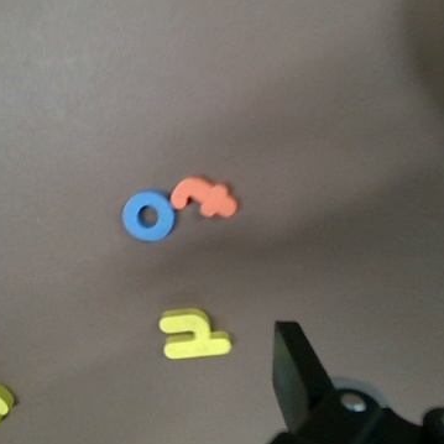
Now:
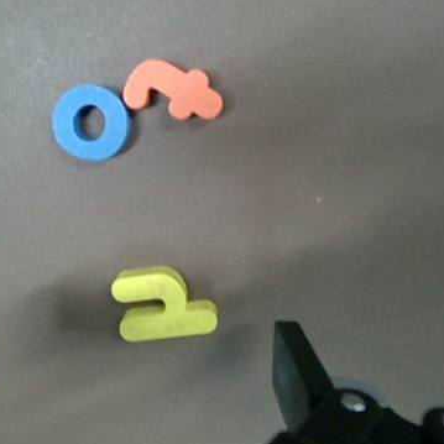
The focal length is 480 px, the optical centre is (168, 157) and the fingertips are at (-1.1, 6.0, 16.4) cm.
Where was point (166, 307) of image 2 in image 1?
[196, 336]
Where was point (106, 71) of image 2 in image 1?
[159, 184]
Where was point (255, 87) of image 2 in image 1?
[258, 196]
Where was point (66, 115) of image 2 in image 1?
[132, 211]
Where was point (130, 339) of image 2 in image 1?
[171, 357]
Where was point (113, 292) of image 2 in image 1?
[160, 325]
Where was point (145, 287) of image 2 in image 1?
[182, 323]
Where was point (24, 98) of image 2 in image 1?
[103, 199]
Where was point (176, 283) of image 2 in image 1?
[203, 320]
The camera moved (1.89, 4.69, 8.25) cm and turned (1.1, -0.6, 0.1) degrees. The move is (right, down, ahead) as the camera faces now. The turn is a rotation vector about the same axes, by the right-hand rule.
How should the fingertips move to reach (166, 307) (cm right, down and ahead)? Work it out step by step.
Match in image 1: (196, 336)
Lens distortion: small
Corrected for the turn = (196, 336) rotated by (-1.1, 0.6, -0.1) degrees = (202, 347)
Disparity in y = 347 - 307 = 40 px
Pixels from centre = 347 - 157 = 190 px
Depth = (focal length * move down - pixels from centre * move ahead) / disparity = (480 * 4.69 - 190 * 8.25) / 40 = (2251.2 - 1567.5) / 40 = 683.7 / 40 = 17.1 cm
Right of the camera = (x - centre x) * depth / focal length = (166 - 168) * 17.1 / 480 = -0.1 cm
Down from the camera = (y - centre y) * depth / focal length = (307 - 157) * 17.1 / 480 = 5.3 cm
Offset = (right, down, depth) - fingertips = (-0.1, 5.3, 17.1) - (-1.1, 6.0, 16.4) = (1.0, -0.7, 0.7) cm
Would closing now pinch that exact spot? maybe
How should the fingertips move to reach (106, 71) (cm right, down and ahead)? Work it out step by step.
Match in image 1: (159, 184)
Lens distortion: small
Corrected for the turn = (159, 184) rotated by (-1.1, 0.6, -0.1) degrees = (164, 193)
Disparity in y = 193 - 71 = 122 px
Pixels from centre = 193 - 157 = 36 px
Depth = (focal length * move down - pixels from centre * move ahead) / disparity = (480 * 4.69 - 36 * 8.25) / 122 = (2251.2 - 297) / 122 = 1954.2 / 122 = 16.0 cm
Right of the camera = (x - centre x) * depth / focal length = (106 - 168) * 16.0 / 480 = -2.1 cm
Down from the camera = (y - centre y) * depth / focal length = (71 - 157) * 16.0 / 480 = -2.9 cm
Offset = (right, down, depth) - fingertips = (-2.1, -2.9, 16.0) - (-1.1, 6.0, 16.4) = (-1.0, -8.9, -0.4) cm
Would closing now pinch that exact spot? no
